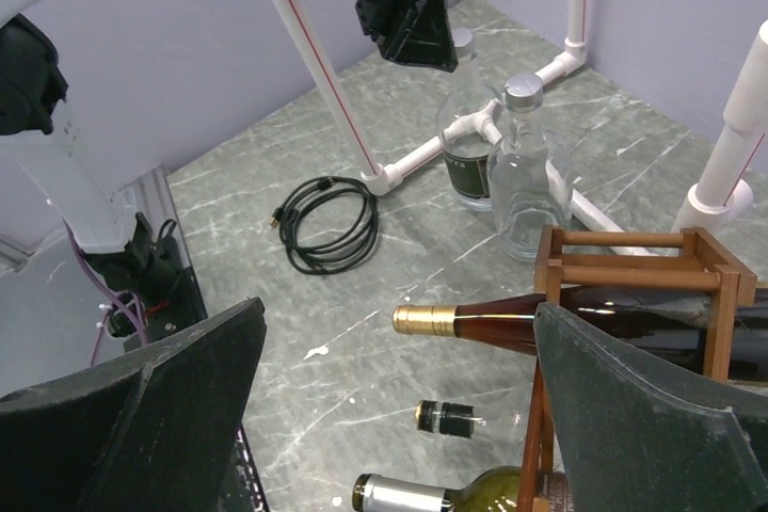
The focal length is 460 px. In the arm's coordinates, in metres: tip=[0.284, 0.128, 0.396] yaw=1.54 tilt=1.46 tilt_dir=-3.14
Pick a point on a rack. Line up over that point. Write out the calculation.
Rack: pixel (653, 272)
Spot straight below the gripper: (503, 479)
Error right in the picture ≈ 0.125 m
Error up in the picture ≈ 0.088 m
Picture right, in the arm's axes = (cos(yaw), sin(yaw)) = (cos(1.54), sin(1.54)) = (0.031, 1.000)
Picture up, in the arm's axes = (-sin(yaw), cos(yaw)) = (-1.000, 0.031)
Move = error right × picture right + error up × picture up = 0.125 × (0.031, 1.000) + 0.088 × (-1.000, 0.031) = (-0.084, 0.128) m
New position = tip + move = (0.284, 0.128) + (-0.084, 0.128) = (0.200, 0.256) m
Length of the move = √((-0.084)² + 0.128²) = 0.153 m
Lined up to begin with (within 0.02 m)? 0.153 ≥ 0.02, so no
